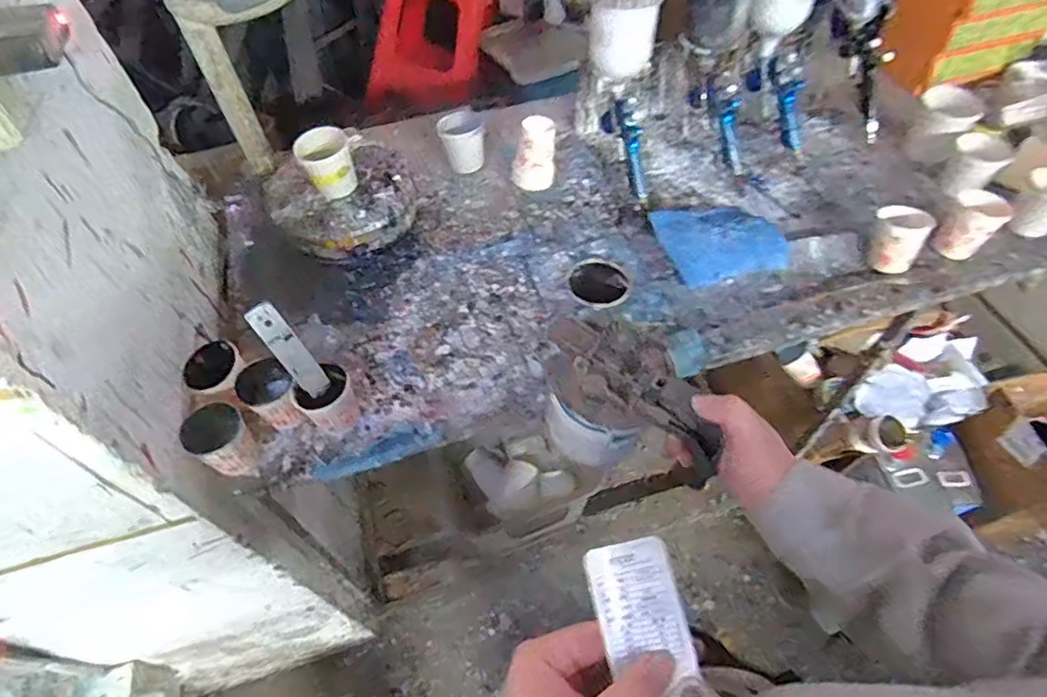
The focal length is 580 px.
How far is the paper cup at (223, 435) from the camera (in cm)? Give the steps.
Endpoints: (179, 441), (256, 441)
True size ≈ 9.1 cm
Size in the image = 256 - 179 = 77 px
Distance = focal length × true size / size in the image = 580 × 9.1 / 77 = 68.5 cm
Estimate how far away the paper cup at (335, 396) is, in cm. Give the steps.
Endpoints: (297, 386), (339, 434)
True size ≈ 8.0 cm
Size in the image = √((339 - 297)² + (434 - 386)²) = 64 px
Distance = focal length × true size / size in the image = 580 × 8.0 / 64 = 72.5 cm
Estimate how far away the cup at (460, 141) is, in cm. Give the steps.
Endpoints: (462, 108), (462, 175)
True size ≈ 11.2 cm
Size in the image = 175 - 108 = 67 px
Distance = focal length × true size / size in the image = 580 × 11.2 / 67 = 97.0 cm
